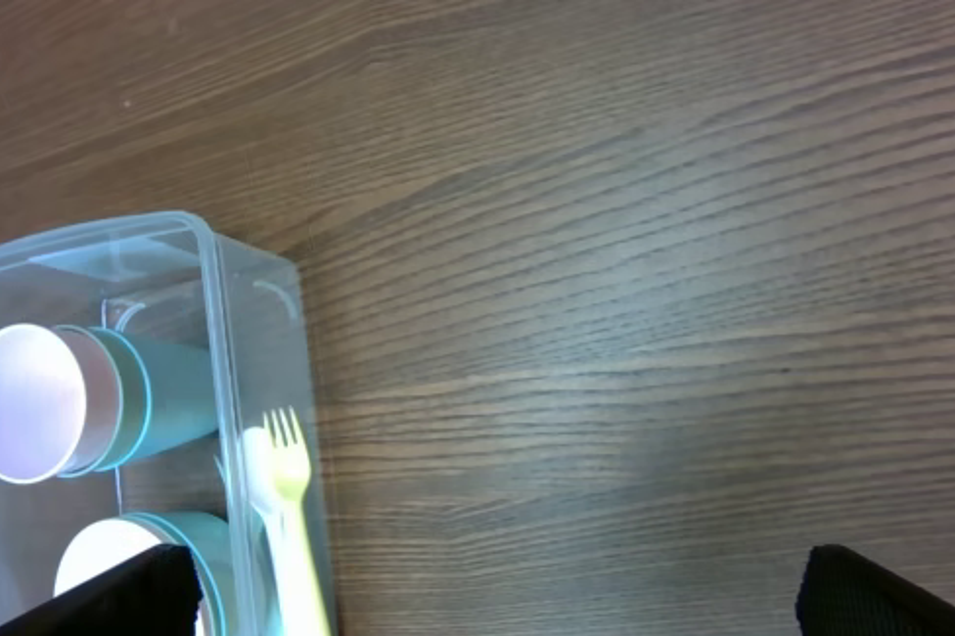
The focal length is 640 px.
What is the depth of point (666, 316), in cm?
34.0
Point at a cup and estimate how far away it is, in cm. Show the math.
Pixel: (40, 394)
Opposite edges: (40, 327), (40, 480)
Span in the image = 480 - 327 = 153 px
True span ≈ 7.2 cm
Distance = focal length × true span / span in the image = 640 × 7.2 / 153 = 30.1 cm
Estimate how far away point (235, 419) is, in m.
0.308
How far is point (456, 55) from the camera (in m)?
0.376
